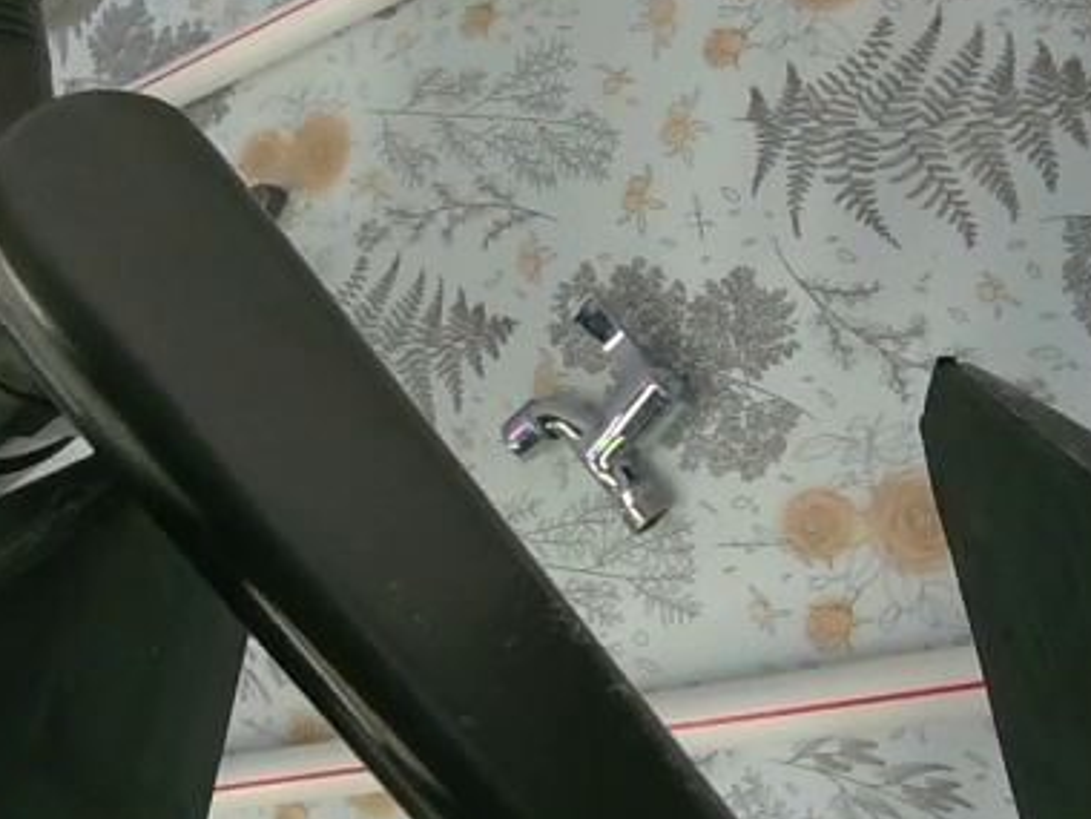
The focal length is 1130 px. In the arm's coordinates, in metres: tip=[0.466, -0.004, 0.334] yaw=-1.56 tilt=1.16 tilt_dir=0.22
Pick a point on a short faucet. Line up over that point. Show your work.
Short faucet: pixel (641, 400)
Where the gripper would land: (969, 474)
Gap right in the image ≈ -0.128 m
Gap up in the image ≈ 0.033 m
Image right, in the arm's axes = (cos(yaw), sin(yaw)) = (cos(-1.56), sin(-1.56)) = (0.011, -1.000)
Image up, in the arm's axes = (-sin(yaw), cos(yaw)) = (1.000, 0.011)
Move = gap right × image right + gap up × image up = -0.128 × (0.011, -1.000) + 0.033 × (1.000, 0.011) = (0.032, 0.128) m
Goal = tip + move = (0.466, -0.004) + (0.032, 0.128) = (0.498, 0.124) m
Distance to move = √(0.032² + 0.128²) = 0.132 m
Already lined up (within 0.02 m)? 0.132 ≥ 0.02, so no
